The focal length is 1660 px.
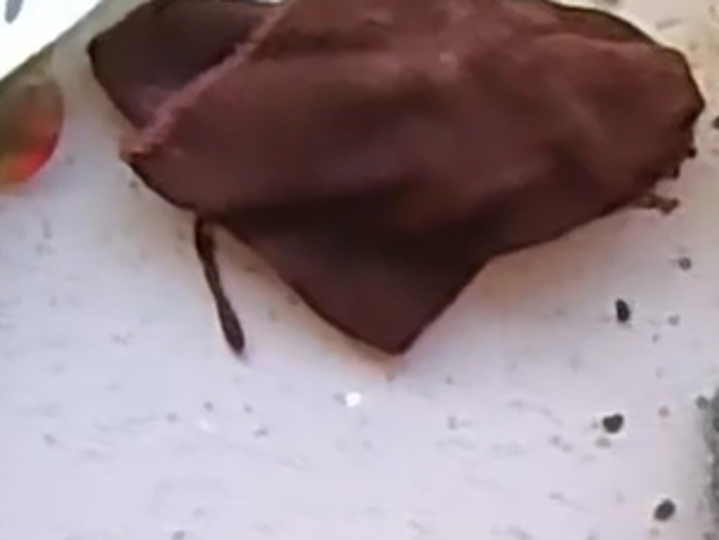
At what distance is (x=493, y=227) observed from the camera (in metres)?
0.44

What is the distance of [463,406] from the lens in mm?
454

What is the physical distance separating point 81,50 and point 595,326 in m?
0.16

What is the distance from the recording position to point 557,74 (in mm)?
417

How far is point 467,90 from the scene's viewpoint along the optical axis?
408mm

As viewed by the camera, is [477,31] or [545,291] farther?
[545,291]

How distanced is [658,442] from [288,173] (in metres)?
0.13

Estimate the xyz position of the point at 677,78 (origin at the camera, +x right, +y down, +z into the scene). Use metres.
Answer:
(0.084, -0.051, 0.439)

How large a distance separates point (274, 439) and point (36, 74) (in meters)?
0.12

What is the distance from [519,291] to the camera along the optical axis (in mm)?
456

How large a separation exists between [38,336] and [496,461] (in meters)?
0.13

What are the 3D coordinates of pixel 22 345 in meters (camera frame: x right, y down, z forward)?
(-0.091, 0.020, 0.446)

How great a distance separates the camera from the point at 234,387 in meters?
0.45

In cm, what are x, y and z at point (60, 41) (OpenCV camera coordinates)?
(-7.9, -6.0, 43.6)

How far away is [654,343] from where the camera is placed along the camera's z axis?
46.1 centimetres

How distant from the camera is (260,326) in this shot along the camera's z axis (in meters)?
0.45

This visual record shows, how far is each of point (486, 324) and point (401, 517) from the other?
58 mm

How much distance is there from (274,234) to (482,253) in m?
0.06

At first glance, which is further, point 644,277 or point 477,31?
point 644,277

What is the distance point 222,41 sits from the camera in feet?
1.45

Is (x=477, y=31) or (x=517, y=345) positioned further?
(x=517, y=345)
